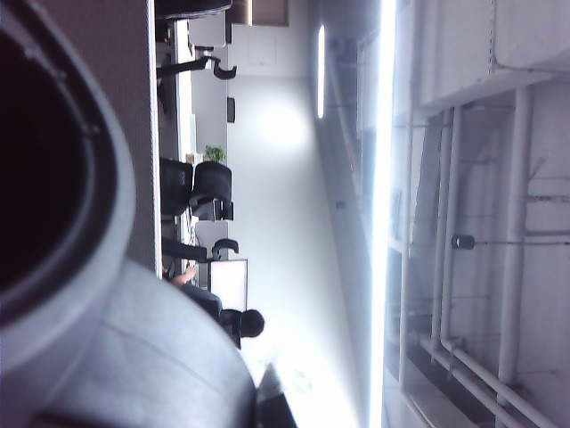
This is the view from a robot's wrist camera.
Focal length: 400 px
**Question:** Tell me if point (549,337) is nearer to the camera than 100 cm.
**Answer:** no

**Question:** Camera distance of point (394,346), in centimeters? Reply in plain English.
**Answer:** Looks like 369 cm.

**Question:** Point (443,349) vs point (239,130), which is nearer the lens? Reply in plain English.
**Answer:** Point (443,349) is the nearer one.

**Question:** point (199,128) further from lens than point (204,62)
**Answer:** yes

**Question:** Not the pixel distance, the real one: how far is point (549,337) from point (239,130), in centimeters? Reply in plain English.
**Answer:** Somewhere around 359 cm.

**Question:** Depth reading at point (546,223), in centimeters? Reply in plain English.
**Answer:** Looks like 256 cm.

